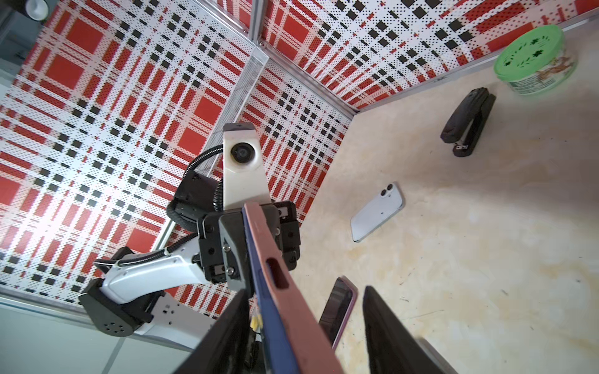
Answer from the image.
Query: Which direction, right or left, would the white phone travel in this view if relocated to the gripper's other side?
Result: Left.
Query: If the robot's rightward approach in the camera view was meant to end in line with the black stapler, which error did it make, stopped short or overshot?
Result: Stopped short.
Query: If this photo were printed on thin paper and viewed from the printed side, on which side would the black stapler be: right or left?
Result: Right.
